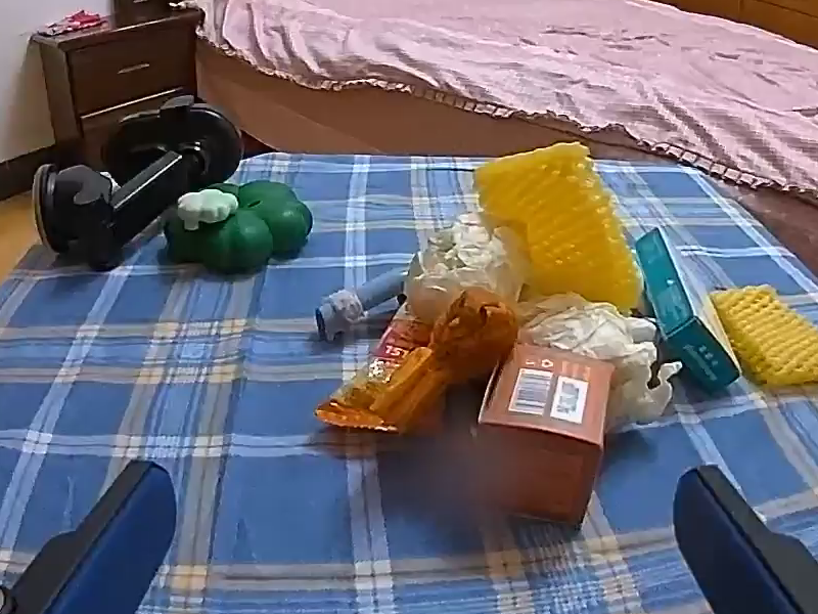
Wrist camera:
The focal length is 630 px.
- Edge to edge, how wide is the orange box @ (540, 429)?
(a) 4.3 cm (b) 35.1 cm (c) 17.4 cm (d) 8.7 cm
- (a)
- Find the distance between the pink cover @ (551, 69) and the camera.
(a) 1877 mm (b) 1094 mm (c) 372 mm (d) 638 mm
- (b)
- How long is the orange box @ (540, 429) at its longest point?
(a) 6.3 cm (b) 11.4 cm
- (a)
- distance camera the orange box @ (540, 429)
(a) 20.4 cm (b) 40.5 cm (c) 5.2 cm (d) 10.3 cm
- (a)
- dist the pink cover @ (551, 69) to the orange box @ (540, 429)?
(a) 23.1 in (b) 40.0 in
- (b)
